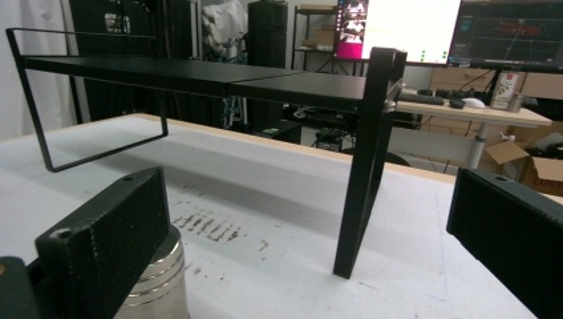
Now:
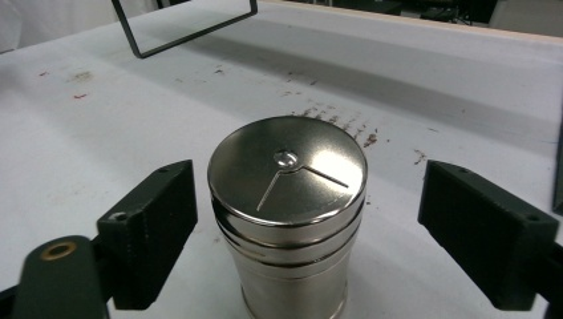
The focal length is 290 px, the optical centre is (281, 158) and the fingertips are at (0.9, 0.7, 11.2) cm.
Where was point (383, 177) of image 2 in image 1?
[236, 260]
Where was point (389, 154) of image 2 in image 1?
[244, 245]
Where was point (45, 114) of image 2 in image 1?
out of view
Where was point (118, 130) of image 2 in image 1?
[22, 237]
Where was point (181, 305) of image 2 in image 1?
out of view
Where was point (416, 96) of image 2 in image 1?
[272, 203]
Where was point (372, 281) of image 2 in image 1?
out of view
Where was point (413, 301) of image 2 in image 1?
out of view
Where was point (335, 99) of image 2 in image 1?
[215, 206]
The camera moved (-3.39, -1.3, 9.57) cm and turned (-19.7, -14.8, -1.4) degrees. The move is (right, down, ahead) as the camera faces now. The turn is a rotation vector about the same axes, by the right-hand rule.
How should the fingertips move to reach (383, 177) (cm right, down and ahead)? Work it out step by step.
Same point in image 1: (236, 260)
Lens distortion: small
With the camera's turn undone = (236, 260) rotated by (19.7, 14.8, 1.4) degrees = (311, 155)
Parallax in x = 311 − 383 = -72 px
Pixels from centre = 311 − 281 = 30 px
Depth = (focal length × move right − pixels from centre × move ahead) ÷ parallax = (290 × (-3.39) − 30 × 9.57) ÷ (-72) = (-983.1 − 287.1) ÷ (-72) = -1270.2 ÷ (-72) = 17.6 cm
Right of the camera = (x − centre x) × depth ÷ focal length = (383 − 281) × 17.6 ÷ 290 = 6.2 cm
Down from the camera = (y − centre y) × depth ÷ focal length = (177 − 158) × 17.6 ÷ 290 = 1.2 cm
Offset = (right, down, depth) − fingertips = (6.2, 1.2, 17.6) − (0.9, 0.7, 11.2) = (5.3, 0.5, 6.4) cm
Would closing now pinch that exact spot? no
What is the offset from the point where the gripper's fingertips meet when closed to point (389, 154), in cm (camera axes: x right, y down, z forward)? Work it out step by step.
Same point in image 1: (244, 245)
Lens distortion: small
With the camera's turn undone = (244, 245) rotated by (19.7, 14.8, 1.4) degrees = (319, 142)
Parallax in x = 319 − 389 = -70 px
Pixels from centre = 319 − 281 = 38 px
Depth = (focal length × move right − pixels from centre × move ahead) ÷ parallax = (290 × (-3.39) − 38 × 9.57) ÷ (-70) = (-983.1 − 363.66) ÷ (-70) = -1346.76 ÷ (-70) = 19.2 cm
Right of the camera = (x − centre x) × depth ÷ focal length = (389 − 281) × 19.2 ÷ 290 = 7.2 cm
Down from the camera = (y − centre y) × depth ÷ focal length = (154 − 158) × 19.2 ÷ 290 = -0.3 cm
Offset = (right, down, depth) − fingertips = (7.2, -0.3, 19.2) − (0.9, 0.7, 11.2) = (6.3, -1.0, 8.0) cm
Would closing now pinch that exact spot? no
